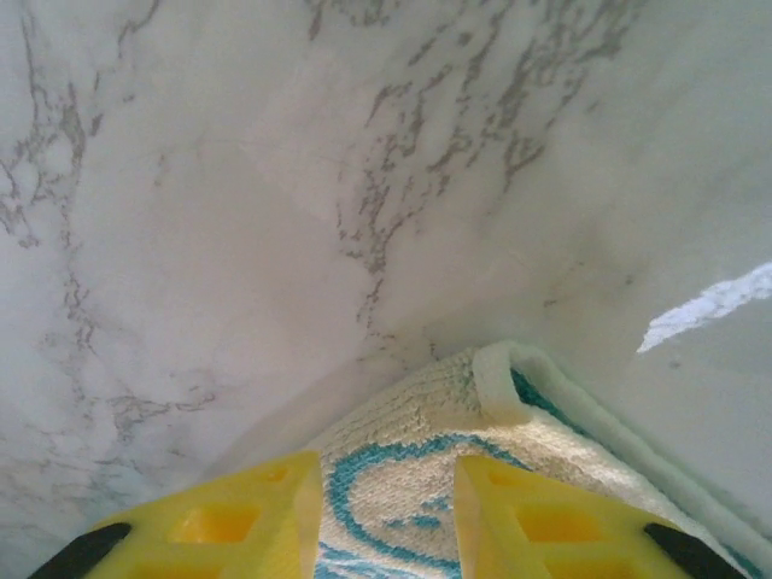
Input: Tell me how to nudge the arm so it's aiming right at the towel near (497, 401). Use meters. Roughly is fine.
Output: right 0.02 metres / up 0.02 metres
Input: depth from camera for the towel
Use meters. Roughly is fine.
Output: 0.08 metres
